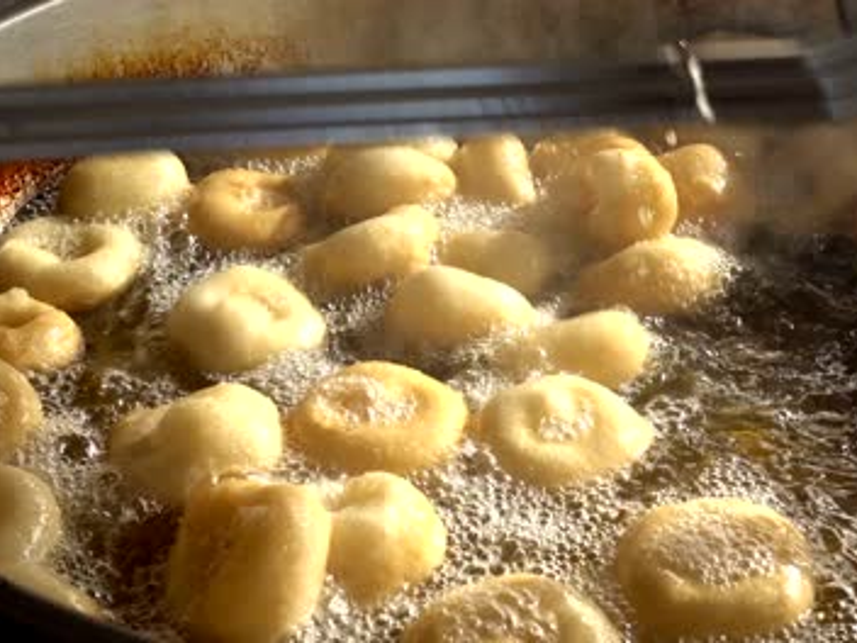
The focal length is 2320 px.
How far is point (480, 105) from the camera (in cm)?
64.5
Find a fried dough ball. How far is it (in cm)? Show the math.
Location: (714, 568)
Endpoints: (617, 563), (809, 573)
Apparent size = √((809 - 617)² + (573 - 563)²) = 192 px
Real size ≈ 6.2 cm
Distance = focal length × real size / apparent size = 2320 × 6.2 / 192 = 74.9 cm
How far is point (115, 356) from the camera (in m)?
0.865
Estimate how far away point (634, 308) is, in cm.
88.6
